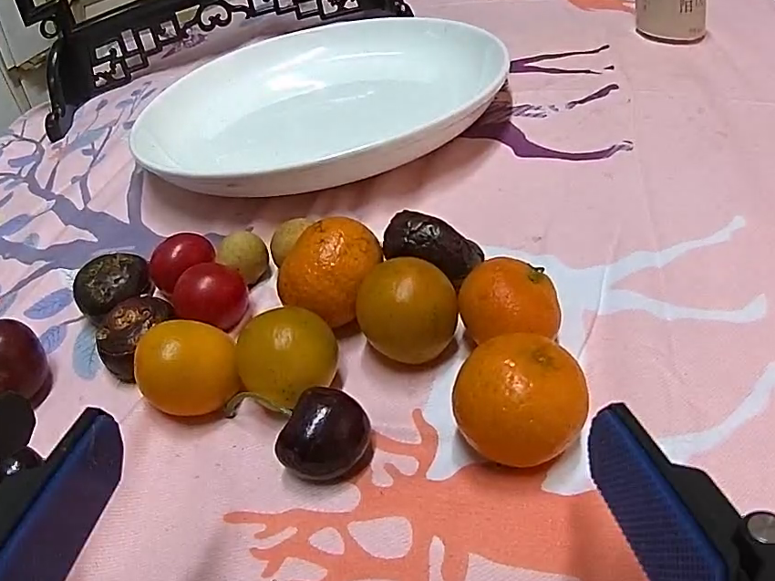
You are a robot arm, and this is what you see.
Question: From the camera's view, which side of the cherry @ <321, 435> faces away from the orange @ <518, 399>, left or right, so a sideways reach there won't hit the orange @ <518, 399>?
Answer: left

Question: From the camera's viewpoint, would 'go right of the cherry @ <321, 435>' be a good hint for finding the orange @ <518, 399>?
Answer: yes

